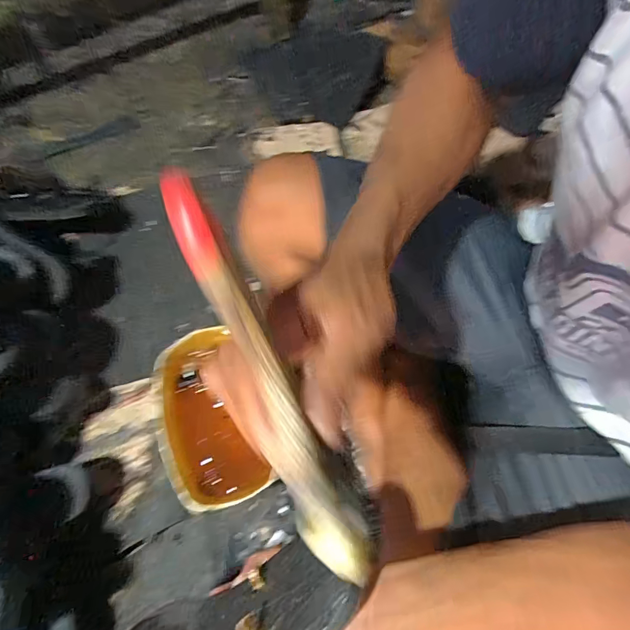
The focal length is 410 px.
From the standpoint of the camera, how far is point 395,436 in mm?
442

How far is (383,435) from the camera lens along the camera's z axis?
0.45 meters

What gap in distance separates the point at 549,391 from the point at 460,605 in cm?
22.9

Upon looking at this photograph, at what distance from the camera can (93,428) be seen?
55.2cm

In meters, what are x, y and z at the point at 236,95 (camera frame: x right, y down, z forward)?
(-0.128, -0.359, 0.662)

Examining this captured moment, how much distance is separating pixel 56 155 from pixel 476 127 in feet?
2.44

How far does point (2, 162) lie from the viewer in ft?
2.36

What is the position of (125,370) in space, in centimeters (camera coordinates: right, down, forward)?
(-27.7, 8.1, 59.3)

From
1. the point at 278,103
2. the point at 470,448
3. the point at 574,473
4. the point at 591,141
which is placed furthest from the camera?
the point at 278,103

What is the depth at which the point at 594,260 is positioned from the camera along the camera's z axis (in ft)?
0.82

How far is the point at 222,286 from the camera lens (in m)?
0.17

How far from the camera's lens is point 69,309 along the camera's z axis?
56.4cm

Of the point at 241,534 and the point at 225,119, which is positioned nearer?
the point at 241,534

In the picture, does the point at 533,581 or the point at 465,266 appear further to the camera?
the point at 465,266

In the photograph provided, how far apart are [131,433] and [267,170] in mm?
401

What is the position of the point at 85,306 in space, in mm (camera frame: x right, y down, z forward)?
(-326, -12, 577)

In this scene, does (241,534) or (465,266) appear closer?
(465,266)

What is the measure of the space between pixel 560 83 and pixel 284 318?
0.852ft

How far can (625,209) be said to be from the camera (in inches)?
8.38

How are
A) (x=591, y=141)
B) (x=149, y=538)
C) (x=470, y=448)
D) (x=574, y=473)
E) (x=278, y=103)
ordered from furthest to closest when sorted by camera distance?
1. (x=278, y=103)
2. (x=149, y=538)
3. (x=470, y=448)
4. (x=574, y=473)
5. (x=591, y=141)

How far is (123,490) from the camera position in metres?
0.54

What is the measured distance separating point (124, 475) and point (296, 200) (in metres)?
0.43

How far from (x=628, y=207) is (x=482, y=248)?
8.19 inches
